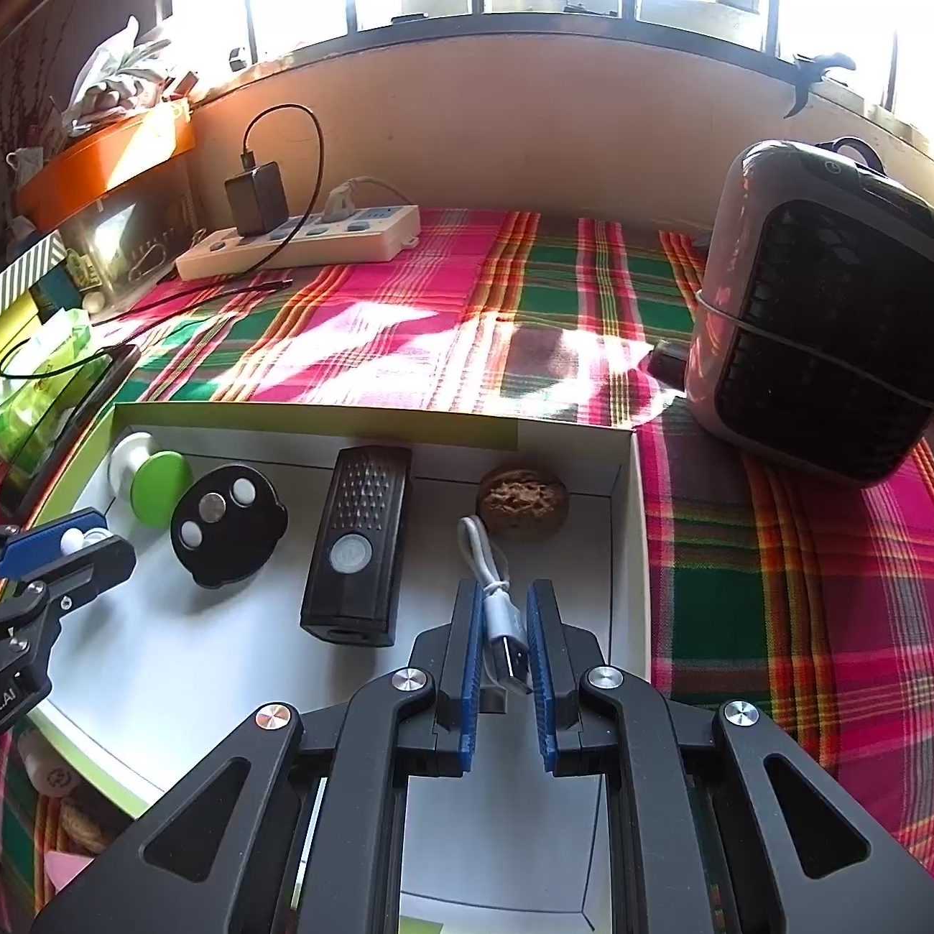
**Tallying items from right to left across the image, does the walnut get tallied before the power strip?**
yes

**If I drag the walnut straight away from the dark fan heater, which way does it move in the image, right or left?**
left

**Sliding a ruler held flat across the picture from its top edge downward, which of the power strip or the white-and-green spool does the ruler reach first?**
the power strip

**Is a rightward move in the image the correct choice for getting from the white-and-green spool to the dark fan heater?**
yes

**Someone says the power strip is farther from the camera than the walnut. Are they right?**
yes

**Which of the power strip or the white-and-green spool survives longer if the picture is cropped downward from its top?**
the white-and-green spool

